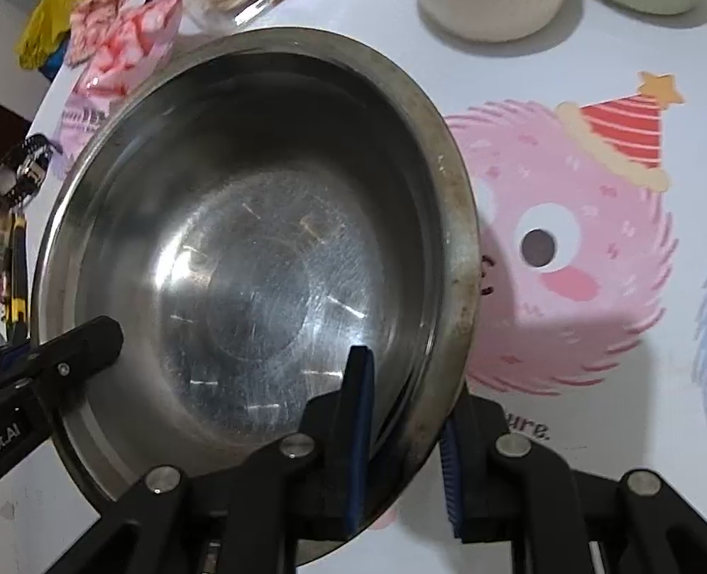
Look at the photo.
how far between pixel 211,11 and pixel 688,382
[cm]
My estimate is 42.9 cm.
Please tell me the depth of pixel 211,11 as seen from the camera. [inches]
The camera is 12.1 in from pixel 211,11.
